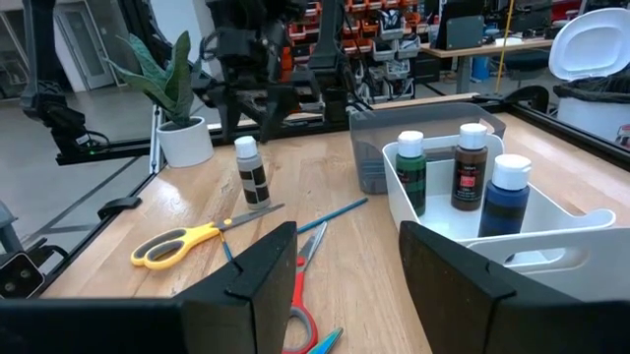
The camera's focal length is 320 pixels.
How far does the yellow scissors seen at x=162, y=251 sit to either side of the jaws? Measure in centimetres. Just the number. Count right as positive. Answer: -19.3
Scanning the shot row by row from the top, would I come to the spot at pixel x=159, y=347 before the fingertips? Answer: no
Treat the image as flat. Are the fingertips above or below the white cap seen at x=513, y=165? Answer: below
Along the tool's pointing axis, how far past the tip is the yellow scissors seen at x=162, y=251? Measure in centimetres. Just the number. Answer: 23.0
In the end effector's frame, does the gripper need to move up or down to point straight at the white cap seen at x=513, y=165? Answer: down
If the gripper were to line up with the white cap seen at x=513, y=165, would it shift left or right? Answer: right
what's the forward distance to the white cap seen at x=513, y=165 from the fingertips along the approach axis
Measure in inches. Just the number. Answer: 6.2
